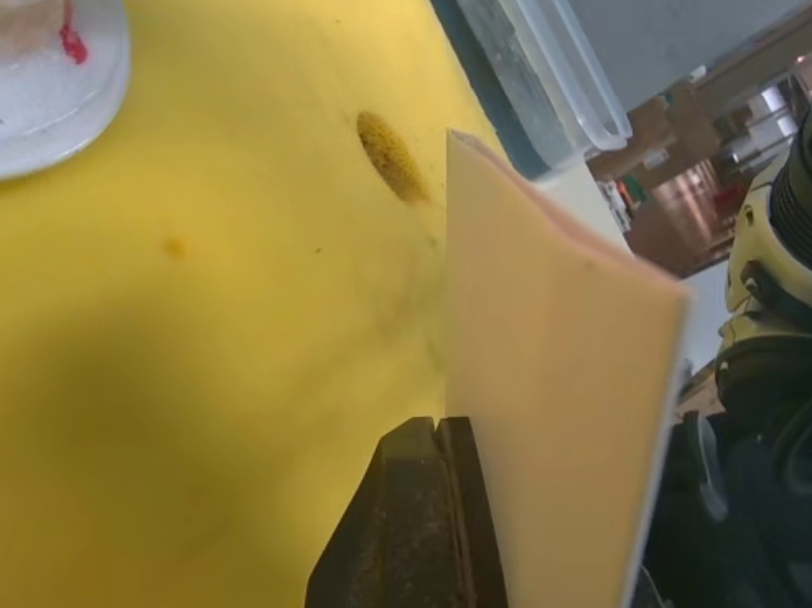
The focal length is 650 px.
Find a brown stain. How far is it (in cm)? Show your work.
Location: (386, 147)
Endpoints: (361, 112), (420, 201)
Apparent size = √((420 − 361)² + (201 − 112)²) = 107 px
True size ≈ 4.0 cm
Distance from the camera = focal length × true size / apparent size = 650 × 4.0 / 107 = 24.3 cm
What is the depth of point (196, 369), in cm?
14.0
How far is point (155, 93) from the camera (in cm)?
16.1
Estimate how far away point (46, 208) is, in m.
0.13
